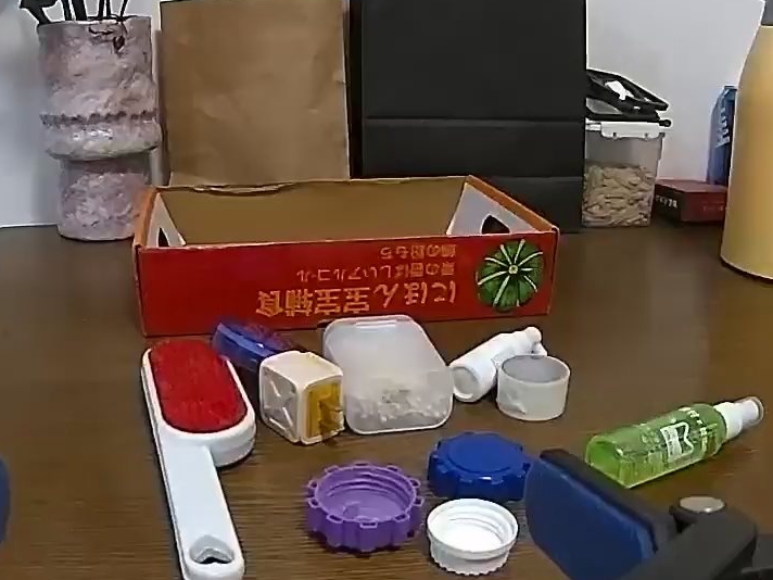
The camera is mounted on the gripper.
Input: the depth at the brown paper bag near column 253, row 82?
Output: 90 cm
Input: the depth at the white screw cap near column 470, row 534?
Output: 34 cm
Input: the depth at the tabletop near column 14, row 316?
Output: 67 cm
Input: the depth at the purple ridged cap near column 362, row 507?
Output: 36 cm
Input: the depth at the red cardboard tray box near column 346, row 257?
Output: 61 cm
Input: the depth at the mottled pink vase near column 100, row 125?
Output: 84 cm
